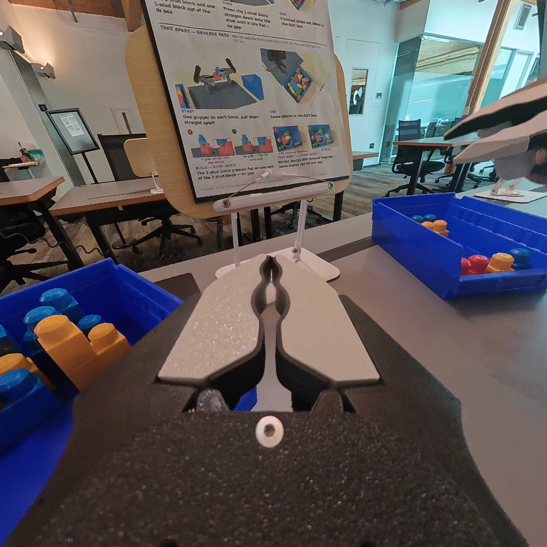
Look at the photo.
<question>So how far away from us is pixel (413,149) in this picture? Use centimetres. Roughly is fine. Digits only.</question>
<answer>302</answer>
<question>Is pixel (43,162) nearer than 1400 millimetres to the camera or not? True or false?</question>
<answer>False.</answer>
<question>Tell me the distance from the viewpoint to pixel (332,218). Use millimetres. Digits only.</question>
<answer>2864</answer>
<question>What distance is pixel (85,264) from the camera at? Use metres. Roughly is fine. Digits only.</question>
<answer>2.10</answer>
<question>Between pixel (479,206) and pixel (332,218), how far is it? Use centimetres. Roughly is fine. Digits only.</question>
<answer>244</answer>
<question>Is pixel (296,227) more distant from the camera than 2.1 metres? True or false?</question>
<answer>True.</answer>
